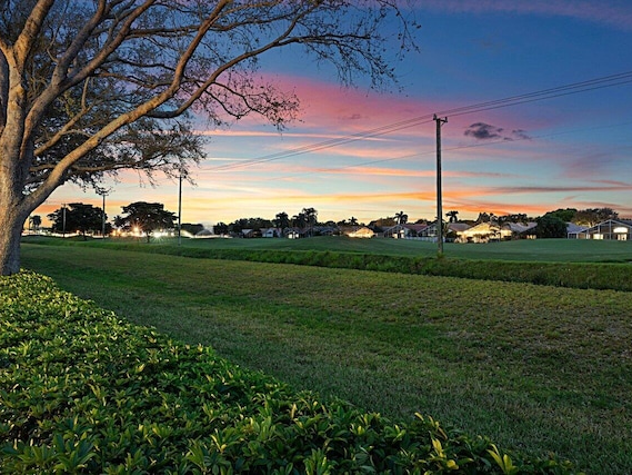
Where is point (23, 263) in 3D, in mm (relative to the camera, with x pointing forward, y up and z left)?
(23624, -1338, 15240)

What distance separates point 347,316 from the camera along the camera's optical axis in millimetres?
10251

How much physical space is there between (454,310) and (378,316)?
1.89m

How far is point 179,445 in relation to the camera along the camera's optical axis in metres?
2.00

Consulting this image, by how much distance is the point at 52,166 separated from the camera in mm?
14546

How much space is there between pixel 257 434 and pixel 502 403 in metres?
3.88

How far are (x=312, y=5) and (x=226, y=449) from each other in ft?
27.9

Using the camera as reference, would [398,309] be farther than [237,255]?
No

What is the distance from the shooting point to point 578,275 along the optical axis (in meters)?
16.5

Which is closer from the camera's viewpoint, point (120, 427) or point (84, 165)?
point (120, 427)

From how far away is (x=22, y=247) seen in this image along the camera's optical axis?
45642 mm

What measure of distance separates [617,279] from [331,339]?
12.6m

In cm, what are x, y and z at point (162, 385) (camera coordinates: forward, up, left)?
(285, -92, 96)

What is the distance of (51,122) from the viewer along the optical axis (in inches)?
665

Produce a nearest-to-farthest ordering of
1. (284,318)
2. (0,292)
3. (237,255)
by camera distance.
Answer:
(0,292) < (284,318) < (237,255)

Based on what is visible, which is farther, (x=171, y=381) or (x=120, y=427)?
(x=171, y=381)

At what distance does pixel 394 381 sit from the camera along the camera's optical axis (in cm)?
563

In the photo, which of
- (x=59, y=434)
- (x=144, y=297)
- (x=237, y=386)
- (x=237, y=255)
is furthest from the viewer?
(x=237, y=255)

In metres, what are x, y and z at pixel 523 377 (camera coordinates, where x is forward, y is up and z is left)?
(5.99, -1.81, -2.68)

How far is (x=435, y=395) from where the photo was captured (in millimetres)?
5154

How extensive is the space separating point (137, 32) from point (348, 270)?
529 inches

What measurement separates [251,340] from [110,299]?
6.10 meters

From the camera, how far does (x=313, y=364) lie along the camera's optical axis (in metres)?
6.32
